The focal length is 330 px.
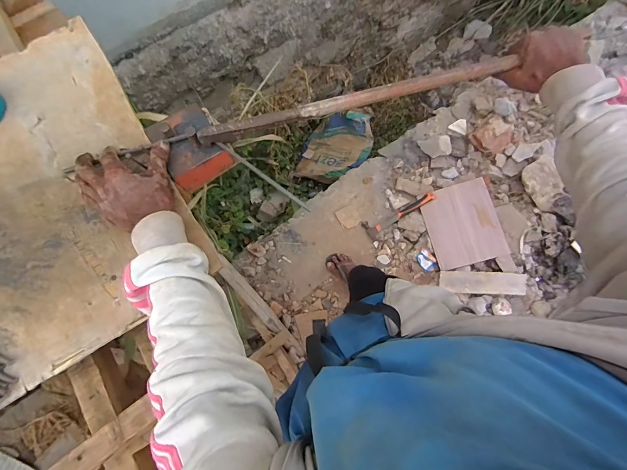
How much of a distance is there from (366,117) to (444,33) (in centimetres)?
87.7

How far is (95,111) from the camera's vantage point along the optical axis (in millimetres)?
525

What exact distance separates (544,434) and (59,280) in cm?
54.8

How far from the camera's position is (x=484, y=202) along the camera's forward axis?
1.40 m

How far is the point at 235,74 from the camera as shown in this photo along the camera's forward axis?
150.4 cm

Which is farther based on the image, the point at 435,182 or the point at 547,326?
the point at 435,182

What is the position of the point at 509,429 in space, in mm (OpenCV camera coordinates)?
(109, 108, 182)

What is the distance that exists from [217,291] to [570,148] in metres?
0.51

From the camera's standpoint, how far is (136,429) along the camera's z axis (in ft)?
1.35

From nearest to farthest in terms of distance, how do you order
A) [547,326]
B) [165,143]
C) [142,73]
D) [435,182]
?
[547,326]
[165,143]
[142,73]
[435,182]

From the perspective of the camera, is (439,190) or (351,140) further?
(351,140)

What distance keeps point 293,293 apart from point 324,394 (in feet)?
3.69

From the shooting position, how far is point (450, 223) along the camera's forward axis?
56.25 inches

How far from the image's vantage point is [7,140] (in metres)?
0.51

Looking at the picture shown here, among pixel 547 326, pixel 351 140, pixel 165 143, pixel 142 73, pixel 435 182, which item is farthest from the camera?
pixel 351 140

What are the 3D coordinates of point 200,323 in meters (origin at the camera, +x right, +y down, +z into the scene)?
(-0.120, 0.095, 0.355)

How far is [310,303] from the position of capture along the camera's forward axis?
1411mm

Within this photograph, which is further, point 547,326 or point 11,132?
point 11,132

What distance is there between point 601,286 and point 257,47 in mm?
1519

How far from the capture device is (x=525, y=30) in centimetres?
211.7

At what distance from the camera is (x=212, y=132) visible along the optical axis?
1.540ft

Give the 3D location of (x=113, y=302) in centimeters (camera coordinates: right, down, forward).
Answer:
(-26.5, 9.0, 44.4)

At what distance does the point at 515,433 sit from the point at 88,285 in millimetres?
500
